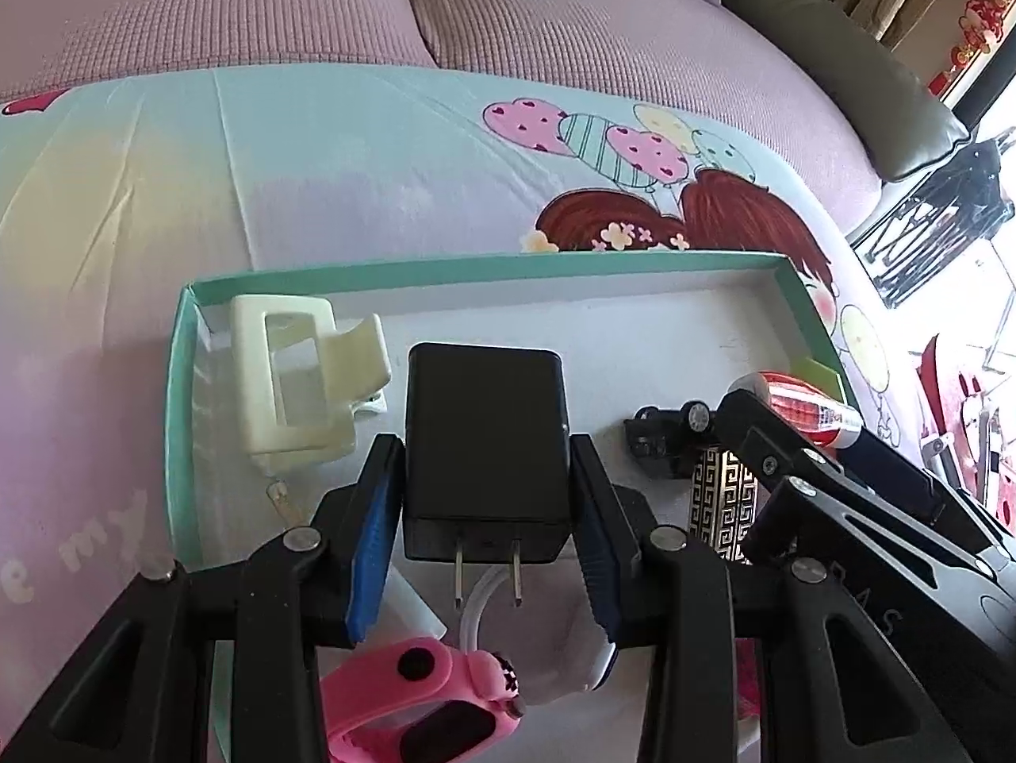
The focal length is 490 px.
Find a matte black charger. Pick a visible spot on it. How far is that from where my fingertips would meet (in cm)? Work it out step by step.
Where the fingertips would meet: pixel (477, 451), depth ~ 13.1 cm
Matte black charger: pixel (487, 417), depth ~ 11.5 cm
Forward = object depth - fingertip depth = 11.5 - 13.1 = -1.6 cm
Right of the fingertips ~ 0.2 cm
Down from the fingertips ~ -1.3 cm
Straight-line distance = sqrt(forward**2 + right**2 + down**2) = sqrt((-1.6)**2 + 0.2**2 + (-1.3)**2) = 2.1 cm
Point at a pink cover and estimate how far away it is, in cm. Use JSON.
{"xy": [500, 5], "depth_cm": 39.4}
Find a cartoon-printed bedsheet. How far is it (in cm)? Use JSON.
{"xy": [68, 213], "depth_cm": 16.2}
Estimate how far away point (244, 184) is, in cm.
19.6
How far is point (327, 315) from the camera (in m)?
0.152
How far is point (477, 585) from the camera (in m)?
0.128
